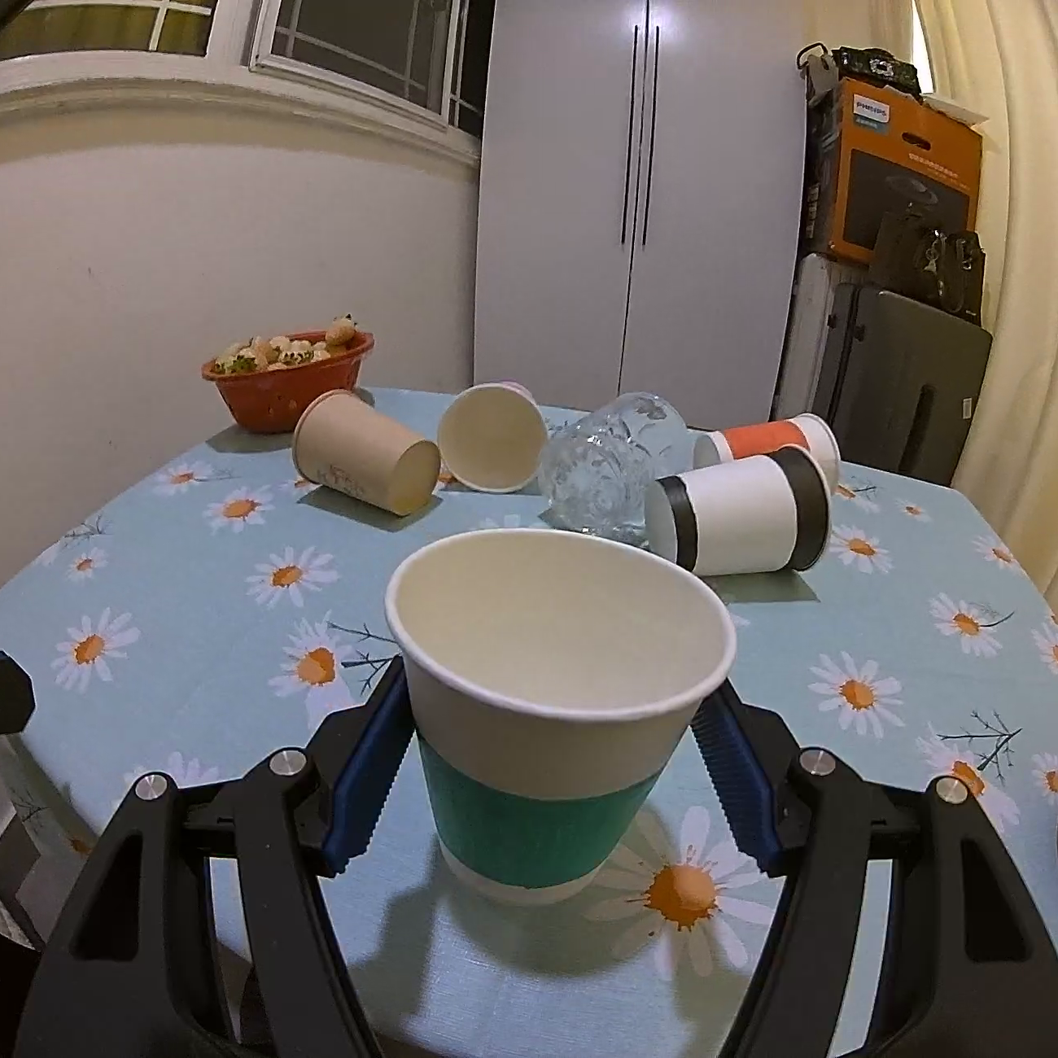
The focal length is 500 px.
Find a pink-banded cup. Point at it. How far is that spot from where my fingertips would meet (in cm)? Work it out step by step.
Where the fingertips would meet: pixel (552, 678), depth ≈ 12.9 cm
Pink-banded cup: pixel (491, 435), depth ≈ 33.0 cm
Ahead = object depth - fingertip depth = 33.0 - 12.9 = 20.1 cm
Right of the fingertips ≈ -4.0 cm
Down from the fingertips ≈ -10.7 cm
Straight-line distance = √(ahead² + right² + down²) = √(20.1² + (-4.0)² + (-10.7)²) = 23.1 cm
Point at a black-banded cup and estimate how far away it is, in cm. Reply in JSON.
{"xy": [743, 512], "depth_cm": 24.3}
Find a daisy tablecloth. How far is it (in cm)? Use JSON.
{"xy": [880, 636], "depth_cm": 23.5}
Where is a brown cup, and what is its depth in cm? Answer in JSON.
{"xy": [364, 464], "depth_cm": 29.0}
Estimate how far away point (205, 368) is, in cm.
39.5
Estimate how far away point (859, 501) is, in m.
0.377
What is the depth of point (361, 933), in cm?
11.0
